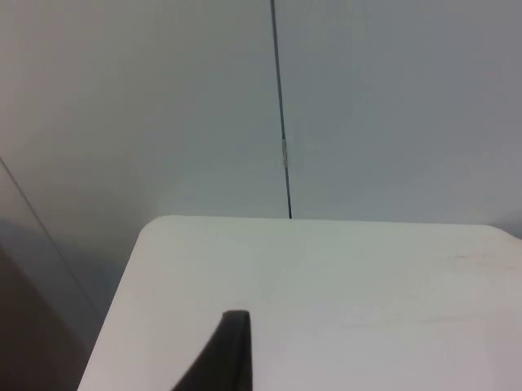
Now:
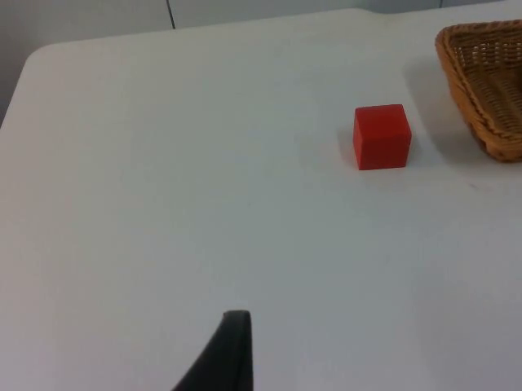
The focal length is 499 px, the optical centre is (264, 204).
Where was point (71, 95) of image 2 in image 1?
[178, 294]
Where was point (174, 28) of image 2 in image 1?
[290, 218]
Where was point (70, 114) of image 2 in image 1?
[174, 321]
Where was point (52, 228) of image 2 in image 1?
out of view
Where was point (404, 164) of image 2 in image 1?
out of view
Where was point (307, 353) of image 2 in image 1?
out of view
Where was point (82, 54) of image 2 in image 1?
[195, 238]
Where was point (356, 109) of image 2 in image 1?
out of view
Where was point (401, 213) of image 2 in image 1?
out of view
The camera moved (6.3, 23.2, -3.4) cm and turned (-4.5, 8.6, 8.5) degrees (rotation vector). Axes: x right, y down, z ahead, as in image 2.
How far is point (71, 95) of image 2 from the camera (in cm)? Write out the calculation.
In image 1: (178, 294)
Lens distortion: small
Corrected for the turn = (178, 294) rotated by (4.5, -8.6, -8.5) degrees = (112, 274)
Parallax in y = 274 − 95 = 179 px
Pixels from centre = 274 − 204 = 70 px
Depth = (focal length × move down − pixels from centre × move ahead) ÷ parallax = (499 × 23.2 − 70 × (-3.4)) ÷ 179 = (11576.8 − (-238)) ÷ 179 = 11814.8 ÷ 179 = 66.0 cm
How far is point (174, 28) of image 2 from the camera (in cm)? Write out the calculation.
In image 1: (290, 218)
Lens distortion: small
Corrected for the turn = (290, 218) rotated by (4.5, -8.6, -8.5) degrees = (214, 180)
Parallax in y = 180 − 28 = 152 px
Pixels from centre = 180 − 204 = -24 px
Depth = (focal length × move down − pixels from centre × move ahead) ÷ parallax = (499 × 23.2 − (-24) × (-3.4)) ÷ 152 = (11576.8 − 81.6) ÷ 152 = 11495.2 ÷ 152 = 75.6 cm
